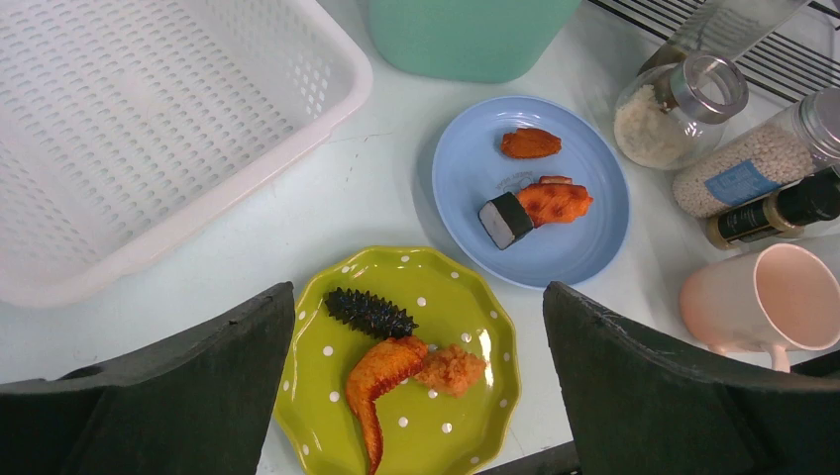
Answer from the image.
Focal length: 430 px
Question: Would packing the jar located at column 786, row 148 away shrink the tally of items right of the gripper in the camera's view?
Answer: Yes

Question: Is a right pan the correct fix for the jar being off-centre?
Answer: Yes

